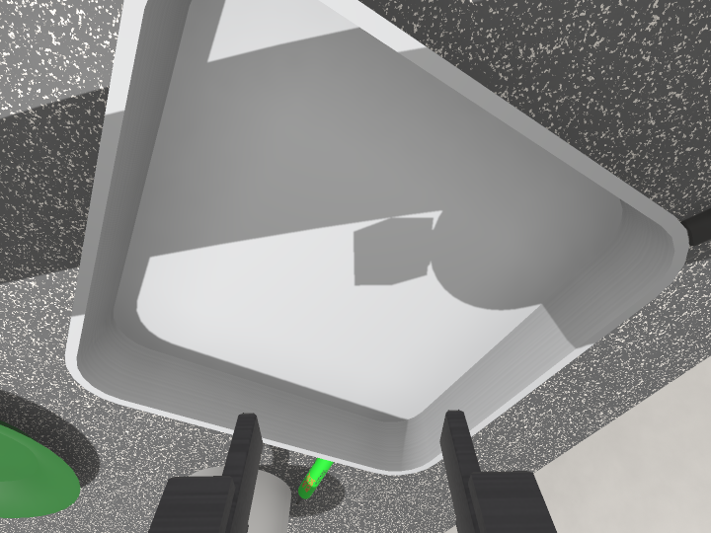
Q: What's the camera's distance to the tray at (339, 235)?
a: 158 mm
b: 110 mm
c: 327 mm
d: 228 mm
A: a: 158 mm
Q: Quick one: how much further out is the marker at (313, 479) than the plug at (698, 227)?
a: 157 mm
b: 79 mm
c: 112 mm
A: c: 112 mm
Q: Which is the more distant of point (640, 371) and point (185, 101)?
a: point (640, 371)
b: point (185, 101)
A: a: point (640, 371)
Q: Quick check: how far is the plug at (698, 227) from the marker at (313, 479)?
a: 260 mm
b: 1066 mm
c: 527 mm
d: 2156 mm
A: a: 260 mm
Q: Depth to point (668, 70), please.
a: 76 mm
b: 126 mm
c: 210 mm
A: b: 126 mm
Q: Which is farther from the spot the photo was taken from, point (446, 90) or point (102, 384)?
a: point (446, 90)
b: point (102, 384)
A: b: point (102, 384)
